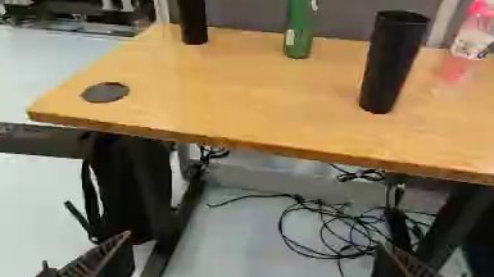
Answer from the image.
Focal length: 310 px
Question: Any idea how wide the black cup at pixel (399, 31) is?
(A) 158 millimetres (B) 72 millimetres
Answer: (B) 72 millimetres

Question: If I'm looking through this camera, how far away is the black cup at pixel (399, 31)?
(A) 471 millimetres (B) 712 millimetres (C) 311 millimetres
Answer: (A) 471 millimetres

